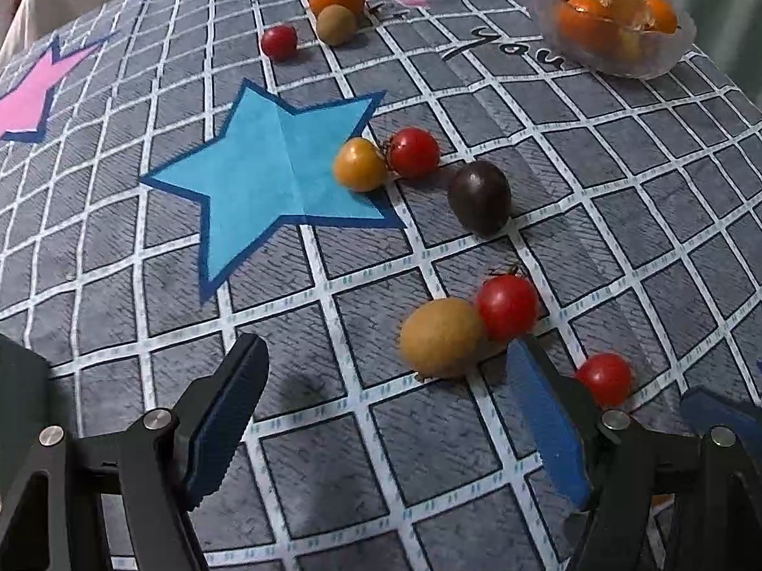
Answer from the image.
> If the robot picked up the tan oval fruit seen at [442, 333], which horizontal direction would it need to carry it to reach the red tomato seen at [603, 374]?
right
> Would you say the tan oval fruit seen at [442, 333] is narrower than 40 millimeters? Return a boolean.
true
